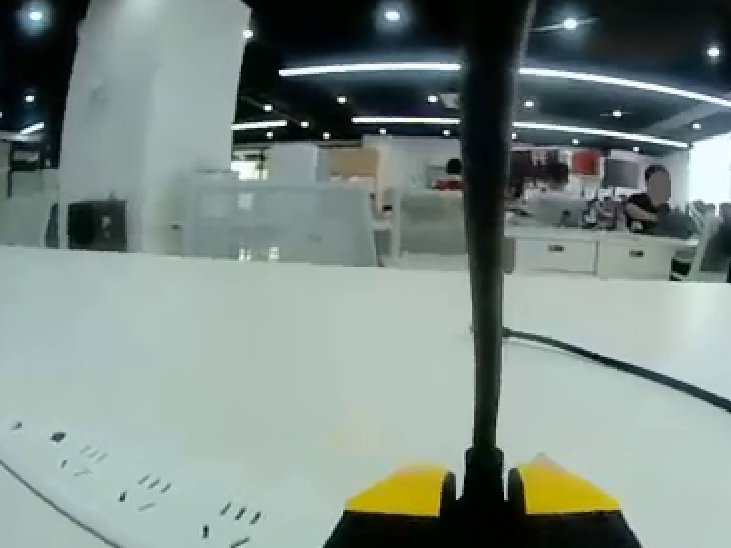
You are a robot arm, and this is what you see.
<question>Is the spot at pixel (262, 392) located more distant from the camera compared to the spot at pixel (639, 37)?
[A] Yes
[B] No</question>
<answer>B</answer>
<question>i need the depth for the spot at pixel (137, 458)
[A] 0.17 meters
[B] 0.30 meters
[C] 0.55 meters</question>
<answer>A</answer>
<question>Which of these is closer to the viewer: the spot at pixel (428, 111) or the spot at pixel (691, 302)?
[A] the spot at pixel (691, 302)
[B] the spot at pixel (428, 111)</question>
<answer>A</answer>
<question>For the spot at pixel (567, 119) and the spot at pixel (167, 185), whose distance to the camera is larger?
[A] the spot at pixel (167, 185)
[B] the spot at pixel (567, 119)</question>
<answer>B</answer>
